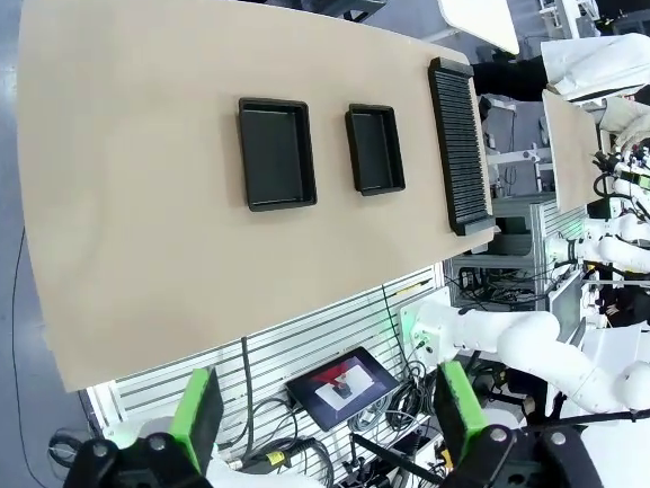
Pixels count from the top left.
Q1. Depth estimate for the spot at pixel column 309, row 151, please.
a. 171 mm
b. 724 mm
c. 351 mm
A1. b.

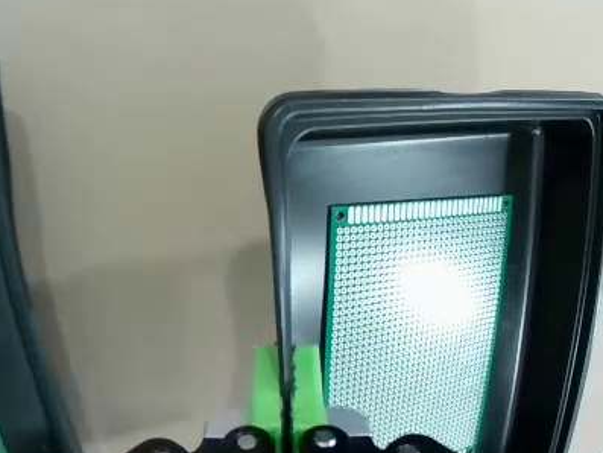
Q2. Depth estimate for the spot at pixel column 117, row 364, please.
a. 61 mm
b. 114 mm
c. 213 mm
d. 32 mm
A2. c.

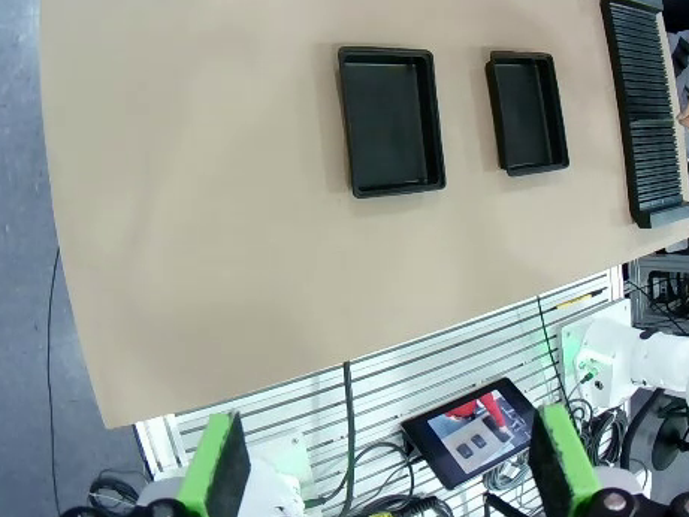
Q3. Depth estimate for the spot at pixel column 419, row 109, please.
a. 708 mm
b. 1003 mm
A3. a.

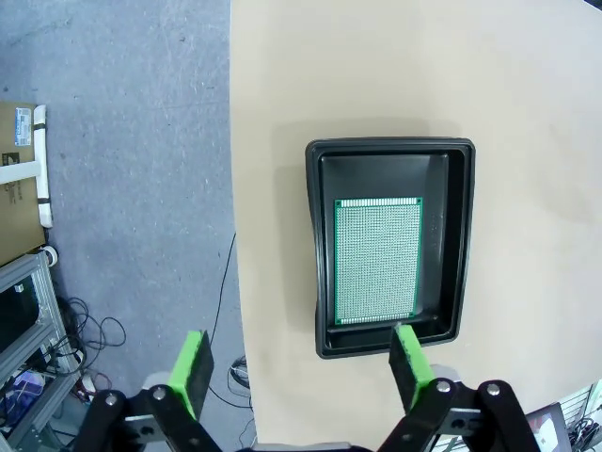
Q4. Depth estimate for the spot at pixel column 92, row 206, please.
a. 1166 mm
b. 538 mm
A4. a.

